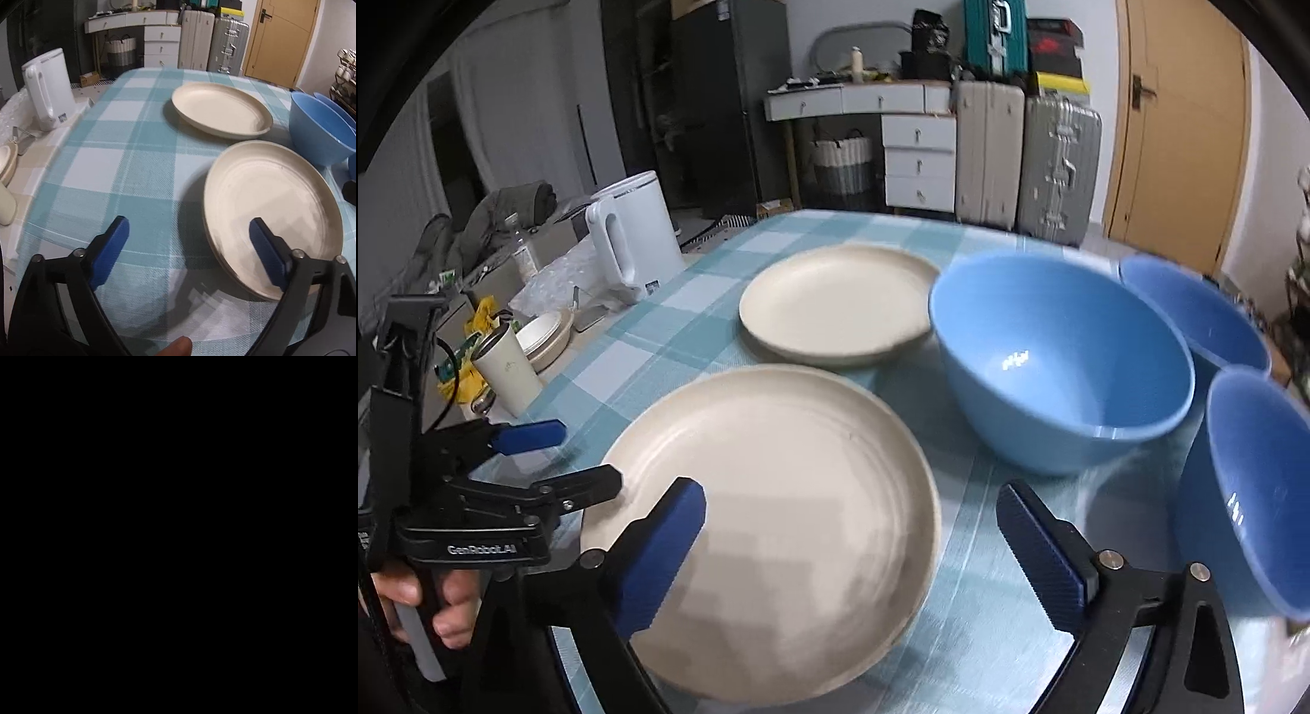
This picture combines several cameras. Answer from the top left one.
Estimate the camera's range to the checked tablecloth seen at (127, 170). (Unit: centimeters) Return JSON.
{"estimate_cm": 23.7}
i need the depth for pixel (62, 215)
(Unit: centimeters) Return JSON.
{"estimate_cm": 18.2}
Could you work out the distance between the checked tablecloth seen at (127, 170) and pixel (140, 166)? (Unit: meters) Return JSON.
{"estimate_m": 0.019}
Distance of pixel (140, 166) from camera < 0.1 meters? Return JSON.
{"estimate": false}
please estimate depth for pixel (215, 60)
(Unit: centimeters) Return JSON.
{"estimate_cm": 149.4}
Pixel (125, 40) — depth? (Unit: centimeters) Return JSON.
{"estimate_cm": 138.5}
